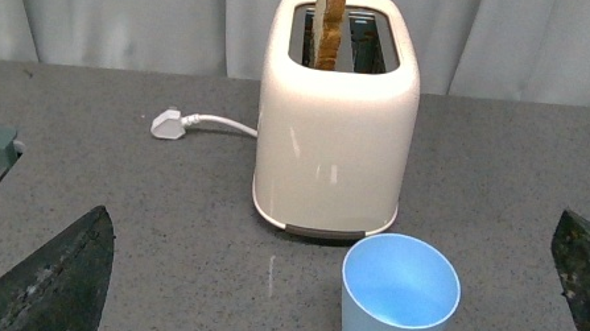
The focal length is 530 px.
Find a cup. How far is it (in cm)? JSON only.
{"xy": [400, 281], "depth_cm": 38.9}
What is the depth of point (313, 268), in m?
0.46
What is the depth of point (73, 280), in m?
0.08
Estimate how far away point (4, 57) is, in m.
0.75
